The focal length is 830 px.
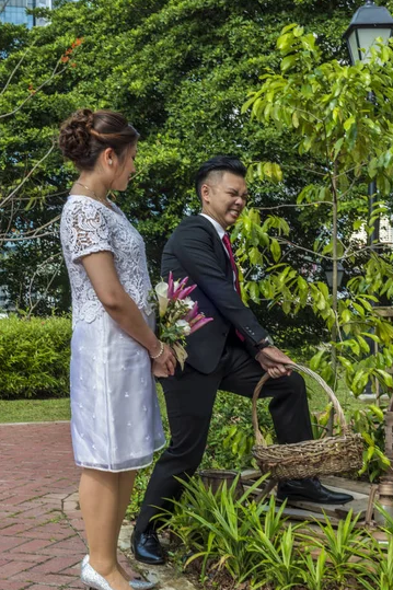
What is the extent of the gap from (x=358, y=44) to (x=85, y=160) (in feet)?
16.9

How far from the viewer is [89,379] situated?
360cm

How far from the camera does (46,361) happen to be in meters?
14.4

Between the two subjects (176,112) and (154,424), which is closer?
(154,424)

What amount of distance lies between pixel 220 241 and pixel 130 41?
672 inches

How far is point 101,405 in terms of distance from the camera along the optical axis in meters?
3.58

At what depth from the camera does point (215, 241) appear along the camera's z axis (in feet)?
14.7

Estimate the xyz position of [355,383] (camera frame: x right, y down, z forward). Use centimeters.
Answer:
(101, 56, 527)

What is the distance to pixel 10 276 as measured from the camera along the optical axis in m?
25.0

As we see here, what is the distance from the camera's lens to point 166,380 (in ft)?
14.1

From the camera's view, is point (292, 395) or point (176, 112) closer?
point (292, 395)

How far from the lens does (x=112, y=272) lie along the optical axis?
11.4 feet

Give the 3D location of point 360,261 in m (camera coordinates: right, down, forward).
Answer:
(3.98, -0.82, 20.08)

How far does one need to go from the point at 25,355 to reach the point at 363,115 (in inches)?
400

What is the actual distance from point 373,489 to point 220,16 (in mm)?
16619

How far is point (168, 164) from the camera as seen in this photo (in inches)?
729

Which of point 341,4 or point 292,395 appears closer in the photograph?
point 292,395

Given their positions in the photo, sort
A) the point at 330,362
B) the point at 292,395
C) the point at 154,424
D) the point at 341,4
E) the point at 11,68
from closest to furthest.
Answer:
1. the point at 154,424
2. the point at 292,395
3. the point at 330,362
4. the point at 341,4
5. the point at 11,68

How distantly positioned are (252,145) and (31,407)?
26.0 feet

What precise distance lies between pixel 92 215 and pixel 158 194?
1706 centimetres

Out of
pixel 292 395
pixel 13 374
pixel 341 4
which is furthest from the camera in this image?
pixel 341 4

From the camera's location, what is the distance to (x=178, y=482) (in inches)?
172

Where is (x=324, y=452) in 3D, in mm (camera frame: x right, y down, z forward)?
(648, 797, 4187)
